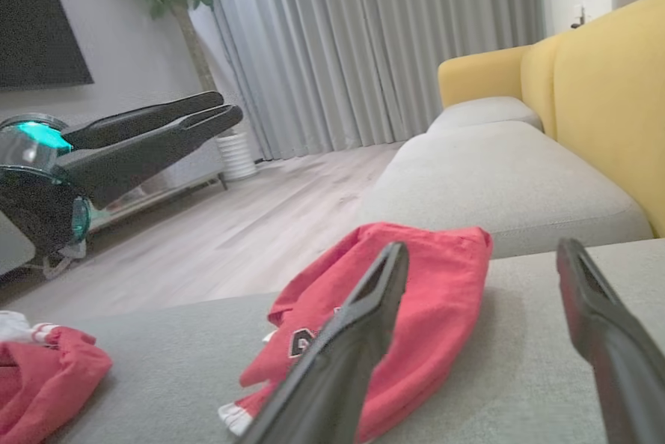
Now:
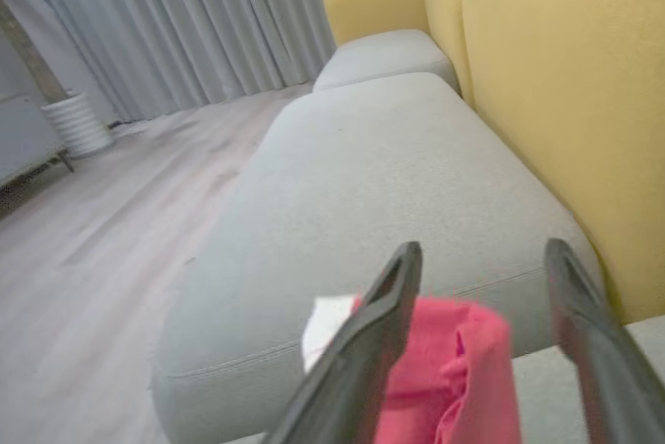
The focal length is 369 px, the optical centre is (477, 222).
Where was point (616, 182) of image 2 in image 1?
[661, 159]
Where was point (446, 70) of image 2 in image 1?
[534, 121]
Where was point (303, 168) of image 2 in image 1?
[429, 165]
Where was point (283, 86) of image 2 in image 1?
[392, 141]
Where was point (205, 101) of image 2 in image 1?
[330, 148]
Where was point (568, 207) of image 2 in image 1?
[629, 195]
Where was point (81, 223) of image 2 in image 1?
[234, 222]
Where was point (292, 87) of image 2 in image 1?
[400, 141]
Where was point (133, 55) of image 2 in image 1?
[284, 109]
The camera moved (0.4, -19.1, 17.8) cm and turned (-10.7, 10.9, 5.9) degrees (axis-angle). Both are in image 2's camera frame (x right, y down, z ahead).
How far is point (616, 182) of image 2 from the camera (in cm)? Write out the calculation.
Match in image 1: (661, 159)
Lens distortion: small
Without the rotation = (661, 159) rotated by (10.7, -10.9, -5.9) degrees = (577, 77)
Parallax in y = 77 − 182 = -105 px
Pixels from centre = 77 − 222 = -145 px
Depth = (focal length × move down − pixels from centre × move ahead) / parallax = (369 × (-19.1) − (-145) × 17.8) / (-105) = (-7047.9 − (-2581)) / (-105) = -4466.9 / (-105) = 42.5 cm
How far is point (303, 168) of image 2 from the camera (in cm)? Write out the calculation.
Match in image 1: (429, 165)
Lens distortion: small
Without the rotation = (429, 165) rotated by (10.7, -10.9, -5.9) degrees = (340, 97)
Parallax in y = 97 − 168 = -71 px
Pixels from centre = 97 − 222 = -125 px
Depth = (focal length × move down − pixels from centre × move ahead) / parallax = (369 × (-19.1) − (-125) × 17.8) / (-71) = (-7047.9 − (-2225)) / (-71) = -4822.9 / (-71) = 67.9 cm
